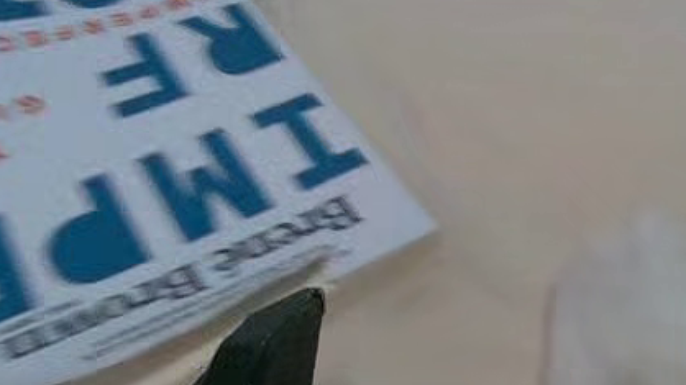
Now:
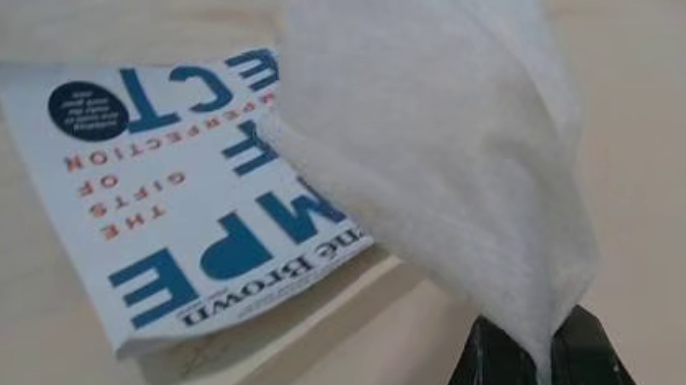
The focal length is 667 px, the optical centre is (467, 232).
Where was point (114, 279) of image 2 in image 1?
out of view
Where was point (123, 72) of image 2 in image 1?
out of view
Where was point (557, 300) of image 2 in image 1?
moved
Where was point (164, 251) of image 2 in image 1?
out of view
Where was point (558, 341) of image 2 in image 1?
on the gripper
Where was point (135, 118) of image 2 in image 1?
out of view
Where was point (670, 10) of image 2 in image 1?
out of view
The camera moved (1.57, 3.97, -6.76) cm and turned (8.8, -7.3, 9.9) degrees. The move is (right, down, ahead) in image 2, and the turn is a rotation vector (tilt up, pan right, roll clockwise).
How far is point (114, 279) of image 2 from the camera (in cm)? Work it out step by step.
In image 1: out of view, so can't triangulate
Depth by eye ≈ 25.6 cm
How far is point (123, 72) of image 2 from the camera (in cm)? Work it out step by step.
In image 1: out of view, so can't triangulate
Depth by eye ≈ 33.5 cm
